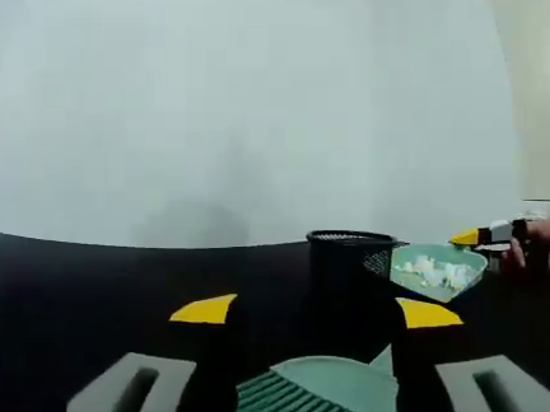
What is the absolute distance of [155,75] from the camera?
1.604 ft

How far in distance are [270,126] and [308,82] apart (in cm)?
19.5

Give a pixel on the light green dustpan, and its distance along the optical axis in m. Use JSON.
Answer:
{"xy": [441, 268], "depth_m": 0.297}

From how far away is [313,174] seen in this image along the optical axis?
0.759m

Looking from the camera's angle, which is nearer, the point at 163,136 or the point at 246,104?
the point at 163,136

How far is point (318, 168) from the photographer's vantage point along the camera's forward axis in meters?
0.766

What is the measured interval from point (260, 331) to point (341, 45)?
2.907ft

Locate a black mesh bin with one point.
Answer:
(346, 268)

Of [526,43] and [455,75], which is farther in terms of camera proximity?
[455,75]

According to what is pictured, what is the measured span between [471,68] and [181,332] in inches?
34.34

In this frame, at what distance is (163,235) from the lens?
0.542m

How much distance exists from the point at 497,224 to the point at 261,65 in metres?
0.632

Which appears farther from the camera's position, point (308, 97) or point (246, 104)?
point (308, 97)

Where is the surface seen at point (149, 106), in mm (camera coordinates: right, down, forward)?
(-270, -198, 493)

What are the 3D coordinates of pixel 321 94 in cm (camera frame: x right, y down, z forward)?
(13.4, -33.2, 74.8)

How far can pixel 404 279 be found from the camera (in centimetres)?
29.4

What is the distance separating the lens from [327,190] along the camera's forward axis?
0.794 m

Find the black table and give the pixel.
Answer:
(42, 296)

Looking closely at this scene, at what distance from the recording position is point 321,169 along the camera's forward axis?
2.530ft

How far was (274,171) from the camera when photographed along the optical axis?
684 millimetres
